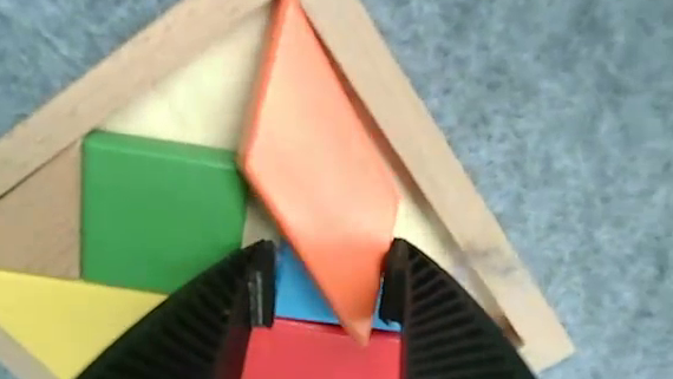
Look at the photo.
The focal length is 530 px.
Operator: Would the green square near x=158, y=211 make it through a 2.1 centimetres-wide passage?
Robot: No.
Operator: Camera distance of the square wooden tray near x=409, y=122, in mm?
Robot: 110 millimetres.
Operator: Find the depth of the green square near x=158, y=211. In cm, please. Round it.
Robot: 12 centimetres.
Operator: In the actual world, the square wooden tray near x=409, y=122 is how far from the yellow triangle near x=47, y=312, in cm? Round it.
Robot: 9 centimetres.
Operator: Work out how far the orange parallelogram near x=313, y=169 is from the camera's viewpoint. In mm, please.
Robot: 108 millimetres.
